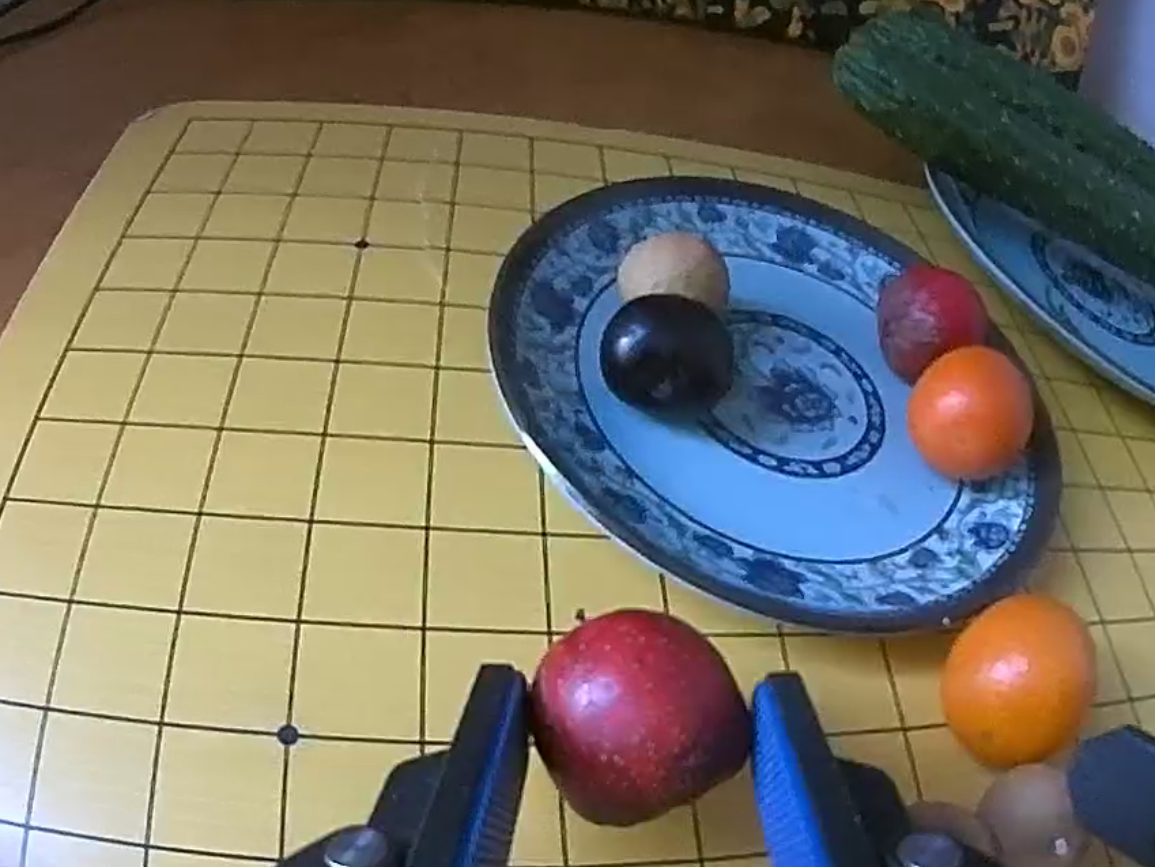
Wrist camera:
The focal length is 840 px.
[request] Viewing this photo on a small screen that starts at the top and scrolls down, which of the tan round fruit at (678, 263) or the red fruit at (640, 717) comes into view last?
[reply] the red fruit
[request] If this scene were split into depth-ordered layers for compositing, would the layer for the red fruit at (640, 717) sit above the layer for the tan round fruit at (678, 263)?
[reply] yes
[request] If objects in the photo were listed from top to bottom, which of the red fruit at (640, 717) or the tan round fruit at (678, 263) would come earlier?
[reply] the tan round fruit
[request] Considering only the tan round fruit at (678, 263) and the red fruit at (640, 717), is the tan round fruit at (678, 263) in the background or the foreground?
[reply] the background
